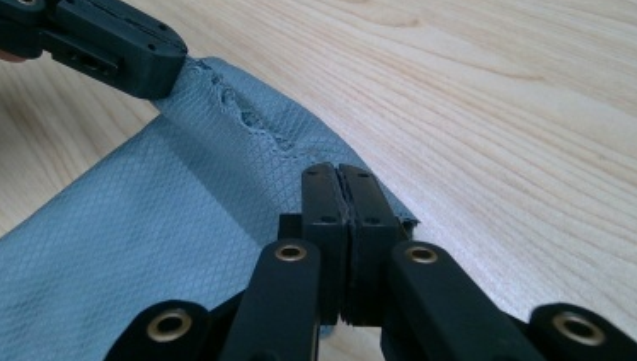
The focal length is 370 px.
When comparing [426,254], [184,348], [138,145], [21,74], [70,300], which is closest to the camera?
[184,348]

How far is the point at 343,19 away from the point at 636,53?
0.134 m

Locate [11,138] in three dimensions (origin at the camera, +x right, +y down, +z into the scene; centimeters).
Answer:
(-15.3, -2.1, 17.7)

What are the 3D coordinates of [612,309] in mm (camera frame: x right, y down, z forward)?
(90, 40, 117)

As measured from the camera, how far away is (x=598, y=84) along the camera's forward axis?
0.162 meters

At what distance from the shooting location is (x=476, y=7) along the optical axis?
0.194 meters

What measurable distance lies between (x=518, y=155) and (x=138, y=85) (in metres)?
0.145

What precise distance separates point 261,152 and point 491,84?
112mm

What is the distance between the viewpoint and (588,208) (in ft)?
0.439

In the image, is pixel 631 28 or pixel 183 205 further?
pixel 631 28

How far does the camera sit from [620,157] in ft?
0.470

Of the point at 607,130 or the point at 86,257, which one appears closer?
the point at 86,257

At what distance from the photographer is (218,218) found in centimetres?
13.5

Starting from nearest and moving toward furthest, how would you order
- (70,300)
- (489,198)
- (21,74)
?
(70,300), (489,198), (21,74)

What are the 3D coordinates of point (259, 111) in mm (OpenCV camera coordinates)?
(-23, -27, 145)

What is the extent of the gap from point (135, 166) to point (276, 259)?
11.3cm

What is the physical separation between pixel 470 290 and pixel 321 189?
4.1 cm

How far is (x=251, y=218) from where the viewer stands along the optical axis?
0.429 ft

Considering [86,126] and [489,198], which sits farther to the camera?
[86,126]

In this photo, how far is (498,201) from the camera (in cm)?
13.8

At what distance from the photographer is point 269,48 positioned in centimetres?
19.3

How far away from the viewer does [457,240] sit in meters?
0.131

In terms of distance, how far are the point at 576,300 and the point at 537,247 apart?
19 mm
